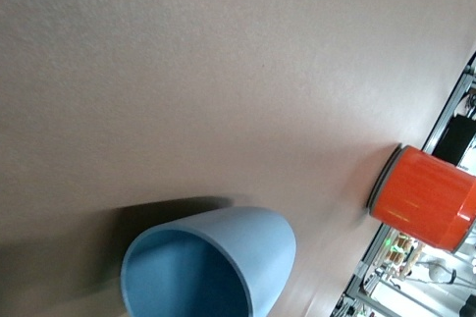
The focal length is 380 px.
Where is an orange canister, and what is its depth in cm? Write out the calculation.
Pixel: (431, 197)
Opposite edges: (410, 235), (446, 162)
Size in the image = sqrt((446 - 410)^2 + (235 - 162)^2) = 81 px
Physical size: about 17.2 cm
Depth = focal length * physical size / size in the image = 380 * 17.2 / 81 = 80.7 cm
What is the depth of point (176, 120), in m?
0.183
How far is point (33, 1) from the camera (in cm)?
10.7
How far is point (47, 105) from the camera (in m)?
0.125
